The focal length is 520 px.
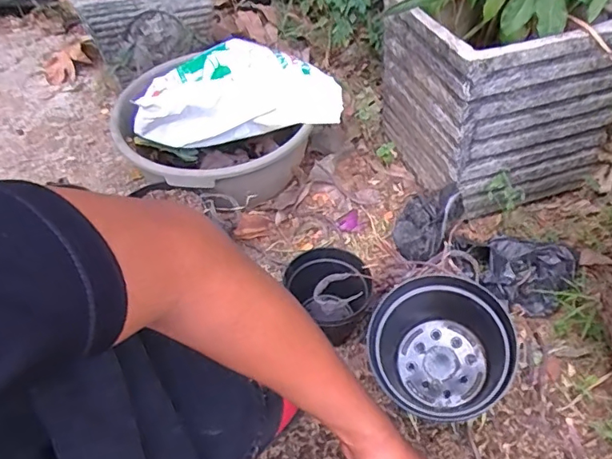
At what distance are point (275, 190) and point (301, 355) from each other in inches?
26.21

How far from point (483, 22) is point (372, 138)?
1.157 feet

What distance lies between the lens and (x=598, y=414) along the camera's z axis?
72.3 centimetres

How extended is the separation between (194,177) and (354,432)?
0.550 metres

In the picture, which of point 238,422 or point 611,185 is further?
point 611,185

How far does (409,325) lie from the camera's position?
772 millimetres

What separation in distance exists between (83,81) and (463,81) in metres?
1.096

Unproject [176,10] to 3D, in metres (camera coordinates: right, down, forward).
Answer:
(-0.289, -0.488, 1.150)

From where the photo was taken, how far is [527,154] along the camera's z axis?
2.961 feet

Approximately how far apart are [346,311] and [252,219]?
0.330m

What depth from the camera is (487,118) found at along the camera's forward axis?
2.671 feet

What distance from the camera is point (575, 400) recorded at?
2.439ft

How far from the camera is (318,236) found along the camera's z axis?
3.202 feet

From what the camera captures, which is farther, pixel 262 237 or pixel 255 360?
pixel 262 237

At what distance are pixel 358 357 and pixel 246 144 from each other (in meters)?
0.520

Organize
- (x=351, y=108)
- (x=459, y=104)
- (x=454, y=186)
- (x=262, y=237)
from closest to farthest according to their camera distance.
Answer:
(x=459, y=104)
(x=454, y=186)
(x=262, y=237)
(x=351, y=108)

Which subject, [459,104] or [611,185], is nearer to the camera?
[459,104]

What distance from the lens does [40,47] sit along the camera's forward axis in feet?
5.568

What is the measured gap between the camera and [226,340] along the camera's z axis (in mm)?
348

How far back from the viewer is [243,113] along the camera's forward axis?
0.982 m

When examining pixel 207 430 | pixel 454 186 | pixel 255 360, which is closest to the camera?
pixel 255 360

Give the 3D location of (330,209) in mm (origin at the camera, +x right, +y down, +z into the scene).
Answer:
(47, -38, 1008)

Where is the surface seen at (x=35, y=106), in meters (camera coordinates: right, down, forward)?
(-0.738, -0.336, 1.418)
